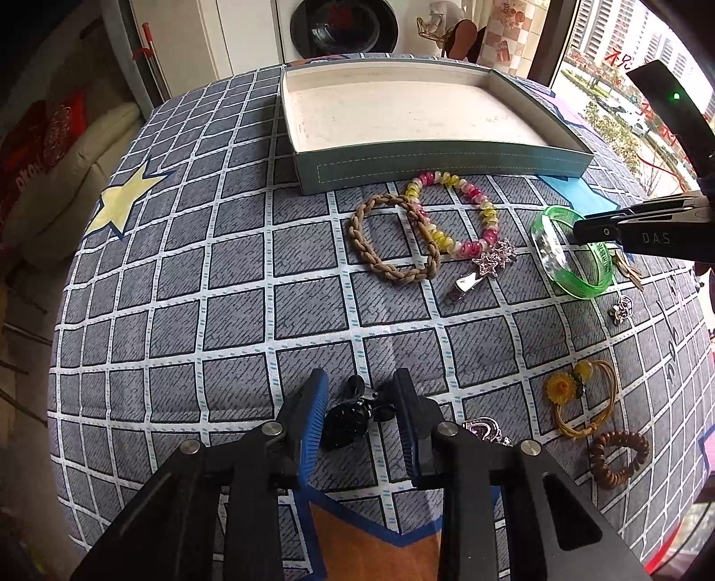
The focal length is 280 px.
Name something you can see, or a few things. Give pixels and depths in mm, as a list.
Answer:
- shallow teal cardboard tray (440, 162): 171 mm

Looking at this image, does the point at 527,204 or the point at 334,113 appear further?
the point at 334,113

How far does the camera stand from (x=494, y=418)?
0.393ft

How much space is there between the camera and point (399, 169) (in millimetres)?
171

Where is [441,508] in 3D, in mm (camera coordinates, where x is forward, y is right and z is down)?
(102, 39, 98)

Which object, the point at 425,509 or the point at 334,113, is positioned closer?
the point at 425,509

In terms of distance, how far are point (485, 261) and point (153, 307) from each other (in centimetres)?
20.8

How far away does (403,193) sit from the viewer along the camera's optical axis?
0.178 metres

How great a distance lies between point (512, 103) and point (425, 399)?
0.383 m

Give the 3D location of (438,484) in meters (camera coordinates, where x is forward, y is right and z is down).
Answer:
(0.063, 0.022, 0.050)

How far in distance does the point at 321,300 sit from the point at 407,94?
0.267m

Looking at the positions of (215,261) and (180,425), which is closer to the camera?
(180,425)

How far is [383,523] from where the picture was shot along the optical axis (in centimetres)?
10.0

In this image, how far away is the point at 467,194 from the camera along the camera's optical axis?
0.177m

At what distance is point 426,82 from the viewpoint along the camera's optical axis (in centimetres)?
26.6

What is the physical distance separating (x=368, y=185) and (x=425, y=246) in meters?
0.063

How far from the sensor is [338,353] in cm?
13.3

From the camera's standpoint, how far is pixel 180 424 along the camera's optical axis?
116 millimetres
